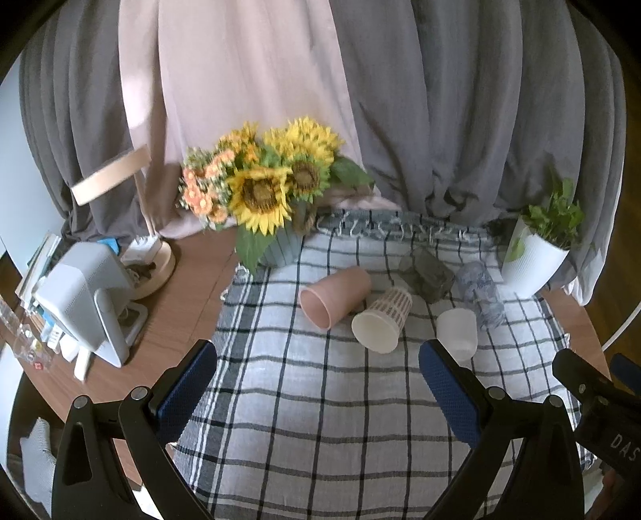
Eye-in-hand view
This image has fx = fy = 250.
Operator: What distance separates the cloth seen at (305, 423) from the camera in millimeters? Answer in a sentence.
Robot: The cloth seen at (305, 423) sits about 276 mm away.
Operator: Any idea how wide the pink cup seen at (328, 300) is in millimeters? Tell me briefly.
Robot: Something like 63 mm.
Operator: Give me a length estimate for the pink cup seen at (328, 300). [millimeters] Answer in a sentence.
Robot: I'd say 120 mm.
